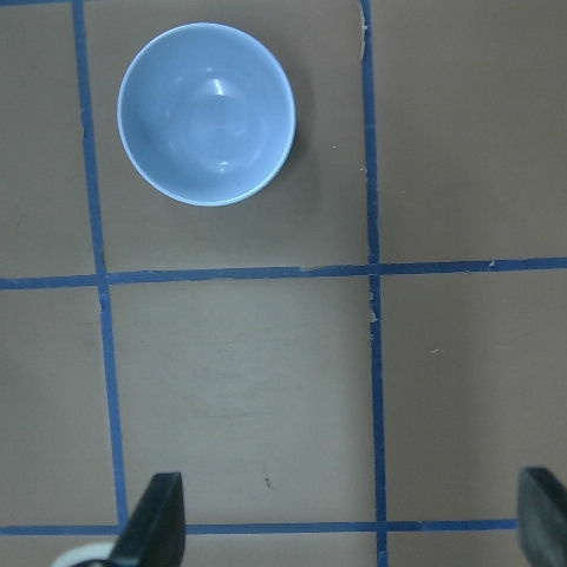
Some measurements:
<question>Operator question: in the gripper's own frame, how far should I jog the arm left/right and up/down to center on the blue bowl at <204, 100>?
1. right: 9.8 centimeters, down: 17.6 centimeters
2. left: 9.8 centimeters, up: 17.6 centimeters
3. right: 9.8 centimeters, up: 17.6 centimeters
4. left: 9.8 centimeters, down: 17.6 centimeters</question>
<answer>2.</answer>
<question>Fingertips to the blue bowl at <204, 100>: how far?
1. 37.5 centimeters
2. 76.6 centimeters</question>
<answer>1.</answer>
